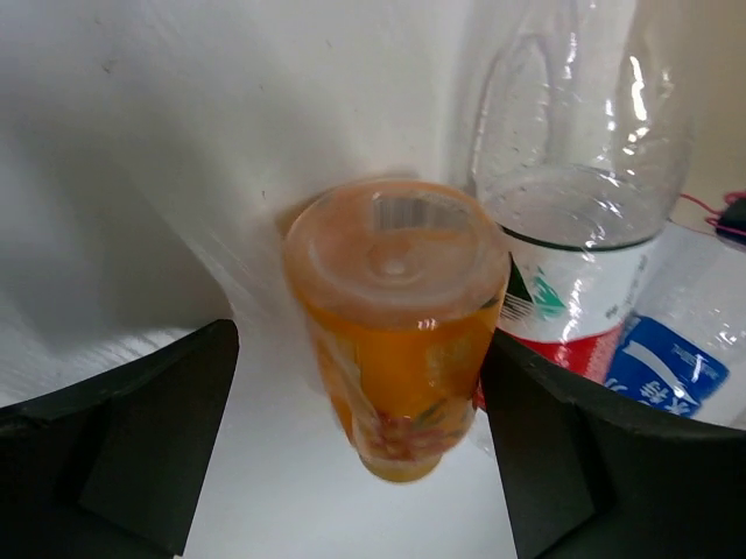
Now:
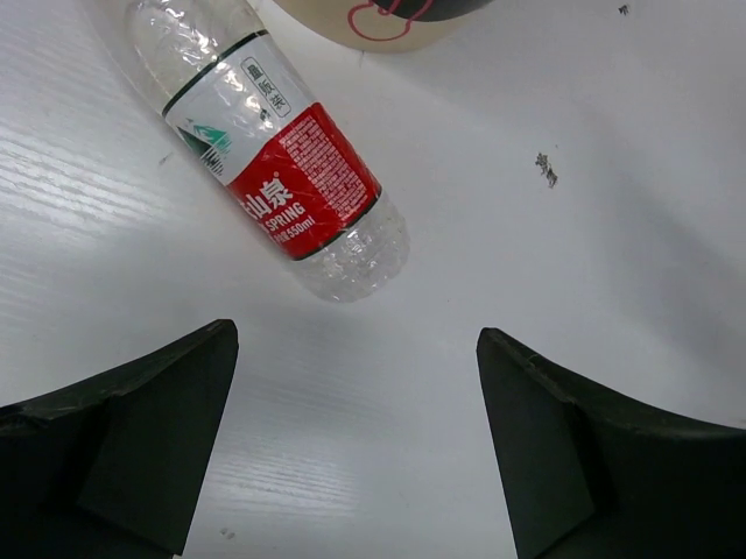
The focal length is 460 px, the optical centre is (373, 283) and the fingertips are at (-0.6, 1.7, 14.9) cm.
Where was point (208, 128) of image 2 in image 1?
[550, 290]
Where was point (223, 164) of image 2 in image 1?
[521, 320]
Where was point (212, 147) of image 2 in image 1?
[532, 304]
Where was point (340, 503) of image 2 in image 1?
out of view
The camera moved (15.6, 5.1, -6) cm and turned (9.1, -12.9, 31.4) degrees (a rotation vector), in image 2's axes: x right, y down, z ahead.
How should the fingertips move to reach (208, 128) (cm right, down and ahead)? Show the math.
In image 1: (550, 290)
Lens distortion: small
Corrected for the turn = (550, 290) rotated by (-9.1, 12.9, -31.4) degrees = (671, 230)
Parallax in x = 671 - 208 = 463 px
Pixels from centre = 671 - 373 = 298 px
Depth = (focal length * move right - pixels from centre * move ahead) / parallax = (460 * 15.6 - 298 * (-6)) / 463 = (7176 - (-1788)) / 463 = 8964 / 463 = 19.4 cm
Right of the camera = (x - centre x) * depth / focal length = (208 - 373) * 19.4 / 460 = -7.0 cm
Down from the camera = (y - centre y) * depth / focal length = (128 - 283) * 19.4 / 460 = -6.5 cm
Offset = (right, down, depth) - fingertips = (-7.0, -6.5, 19.4) - (-0.6, 1.7, 14.9) = (-6.4, -8.2, 4.5) cm
Between the fingers? no
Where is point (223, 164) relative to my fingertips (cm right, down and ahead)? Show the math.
In image 1: (521, 320)
Lens distortion: small
Corrected for the turn = (521, 320) rotated by (-9.1, 12.9, -31.4) degrees = (662, 276)
Parallax in x = 662 - 223 = 439 px
Pixels from centre = 662 - 373 = 289 px
Depth = (focal length * move right - pixels from centre * move ahead) / parallax = (460 * 15.6 - 289 * (-6)) / 439 = (7176 - (-1734)) / 439 = 8910 / 439 = 20.3 cm
Right of the camera = (x - centre x) * depth / focal length = (223 - 373) * 20.3 / 460 = -6.6 cm
Down from the camera = (y - centre y) * depth / focal length = (164 - 283) * 20.3 / 460 = -5.3 cm
Offset = (right, down, depth) - fingertips = (-6.6, -5.3, 20.3) - (-0.6, 1.7, 14.9) = (-6.0, -7.0, 5.4) cm
Between the fingers? no
